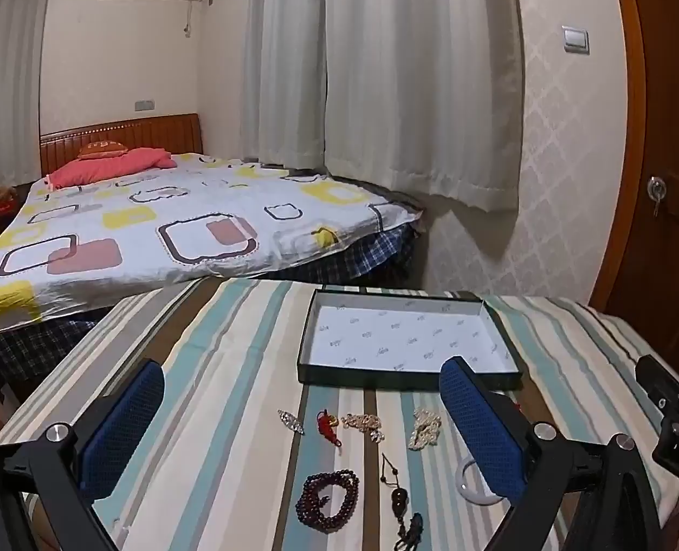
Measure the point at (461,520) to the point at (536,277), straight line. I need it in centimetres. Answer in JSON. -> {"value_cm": 95.0}
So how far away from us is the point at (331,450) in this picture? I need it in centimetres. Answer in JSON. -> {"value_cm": 34.1}
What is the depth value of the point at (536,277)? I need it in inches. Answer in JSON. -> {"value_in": 39.3}
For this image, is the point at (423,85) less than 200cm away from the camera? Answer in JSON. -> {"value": true}
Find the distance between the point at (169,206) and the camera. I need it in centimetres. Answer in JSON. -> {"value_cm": 102.6}
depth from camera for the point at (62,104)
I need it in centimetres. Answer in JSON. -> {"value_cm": 160.0}
